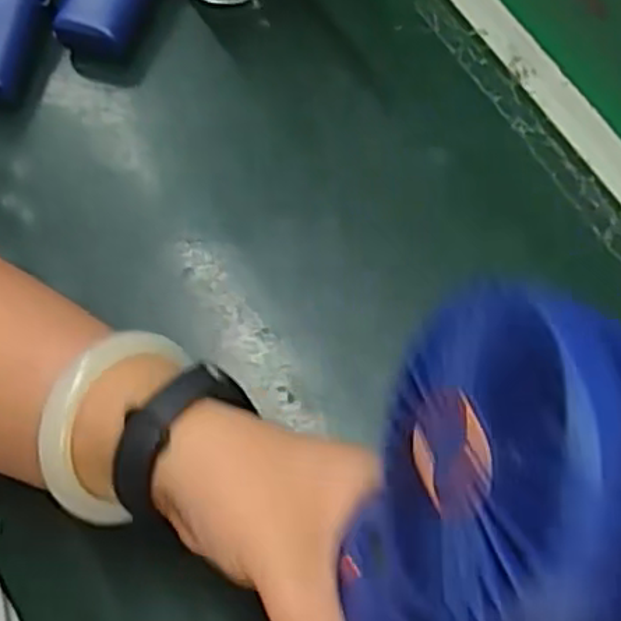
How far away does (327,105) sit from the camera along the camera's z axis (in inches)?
19.67

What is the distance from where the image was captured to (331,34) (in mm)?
524

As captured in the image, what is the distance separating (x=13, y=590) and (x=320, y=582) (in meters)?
0.205

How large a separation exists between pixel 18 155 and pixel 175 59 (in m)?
0.110

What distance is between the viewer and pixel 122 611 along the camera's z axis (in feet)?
1.317

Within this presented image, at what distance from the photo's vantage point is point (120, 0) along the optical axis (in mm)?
531

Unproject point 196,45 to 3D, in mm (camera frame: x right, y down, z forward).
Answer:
(-69, -165, 535)

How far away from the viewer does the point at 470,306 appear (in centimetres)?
21.7

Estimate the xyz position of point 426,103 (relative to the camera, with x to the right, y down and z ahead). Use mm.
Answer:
(71, -123, 497)

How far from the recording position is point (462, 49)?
1.711ft

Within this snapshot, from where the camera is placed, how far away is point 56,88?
529mm

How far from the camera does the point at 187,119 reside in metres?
0.515

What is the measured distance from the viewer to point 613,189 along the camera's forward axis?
473mm

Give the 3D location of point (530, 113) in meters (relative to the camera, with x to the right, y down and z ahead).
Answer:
(0.135, -0.119, 0.498)
